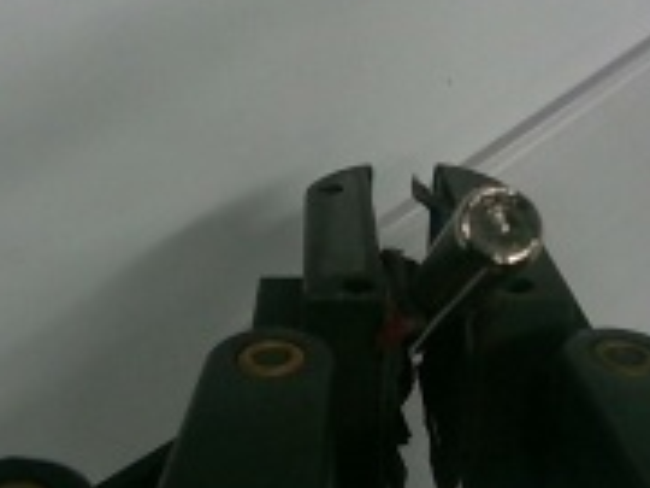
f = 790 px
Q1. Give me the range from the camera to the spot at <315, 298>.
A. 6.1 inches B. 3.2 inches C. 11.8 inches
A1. B

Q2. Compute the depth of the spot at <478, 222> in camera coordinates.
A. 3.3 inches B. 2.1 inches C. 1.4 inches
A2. A

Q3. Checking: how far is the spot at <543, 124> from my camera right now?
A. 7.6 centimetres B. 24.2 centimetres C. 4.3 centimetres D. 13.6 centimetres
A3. D

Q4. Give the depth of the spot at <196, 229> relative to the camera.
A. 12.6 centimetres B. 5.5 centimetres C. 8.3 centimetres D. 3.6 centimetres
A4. A

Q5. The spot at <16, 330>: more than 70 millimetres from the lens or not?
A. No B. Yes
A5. B

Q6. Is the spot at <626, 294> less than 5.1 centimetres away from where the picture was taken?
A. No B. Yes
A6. A

